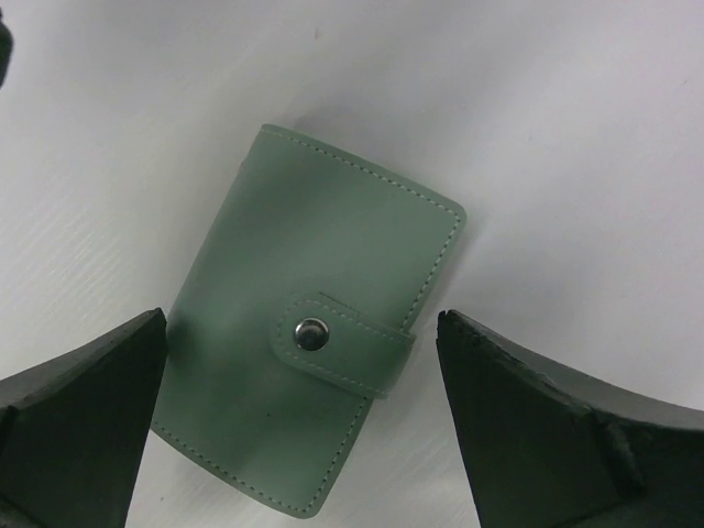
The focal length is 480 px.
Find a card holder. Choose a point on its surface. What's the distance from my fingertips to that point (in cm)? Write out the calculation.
Where the fingertips would meet: at (299, 319), depth ≈ 15.0 cm
Card holder: at (314, 320), depth ≈ 13.2 cm
Ahead = object depth - fingertip depth = 13.2 - 15.0 = -1.8 cm
Right of the fingertips ≈ 0.4 cm
Down from the fingertips ≈ -0.1 cm
Distance = sqrt(ahead^2 + right^2 + down^2) = sqrt((-1.8)^2 + 0.4^2 + (-0.1)^2) = 1.8 cm
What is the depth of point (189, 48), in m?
0.18
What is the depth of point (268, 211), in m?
0.14
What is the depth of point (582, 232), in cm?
15.4
